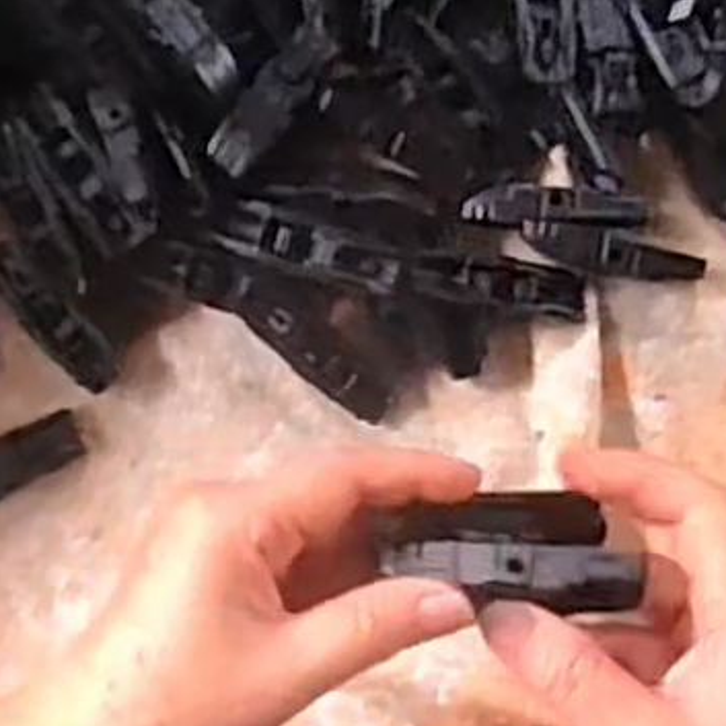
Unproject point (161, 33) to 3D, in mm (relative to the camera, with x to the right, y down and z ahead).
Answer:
(-75, -123, 499)

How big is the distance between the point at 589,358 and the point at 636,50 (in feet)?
0.392

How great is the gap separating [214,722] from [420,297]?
21.4 cm

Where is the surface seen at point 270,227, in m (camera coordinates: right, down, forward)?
(-0.035, -0.052, 0.510)

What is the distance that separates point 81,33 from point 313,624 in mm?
254

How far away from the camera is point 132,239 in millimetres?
516

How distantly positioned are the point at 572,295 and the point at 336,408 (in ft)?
0.344

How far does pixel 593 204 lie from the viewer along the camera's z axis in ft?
1.672

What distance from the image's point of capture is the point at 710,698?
0.341 metres

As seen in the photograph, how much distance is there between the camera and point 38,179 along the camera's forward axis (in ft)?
1.685

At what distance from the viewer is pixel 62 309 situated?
0.519m

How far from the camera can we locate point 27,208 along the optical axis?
0.511m

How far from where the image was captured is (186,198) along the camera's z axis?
20.25 inches

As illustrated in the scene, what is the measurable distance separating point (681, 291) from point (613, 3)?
11.6cm

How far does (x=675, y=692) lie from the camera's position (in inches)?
13.76

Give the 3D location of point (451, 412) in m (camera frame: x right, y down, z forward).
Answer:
(0.035, 0.020, 0.527)

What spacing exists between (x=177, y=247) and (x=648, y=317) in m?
0.189

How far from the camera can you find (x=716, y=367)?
1.718ft
